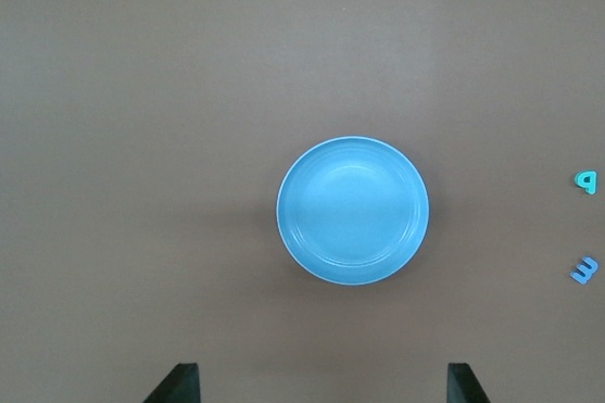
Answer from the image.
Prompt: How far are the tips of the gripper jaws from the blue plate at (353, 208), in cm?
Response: It measures 40.6cm.

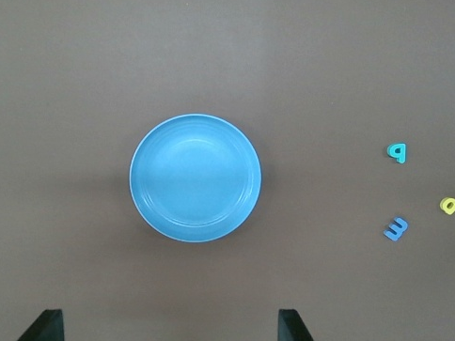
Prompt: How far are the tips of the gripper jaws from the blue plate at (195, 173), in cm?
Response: It measures 40.7cm.

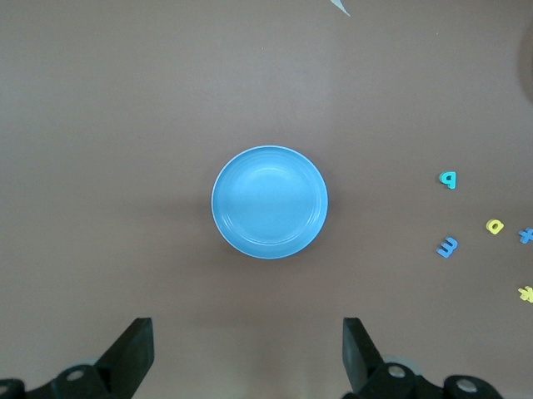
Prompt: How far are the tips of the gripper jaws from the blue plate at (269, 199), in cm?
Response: It measures 40.7cm.

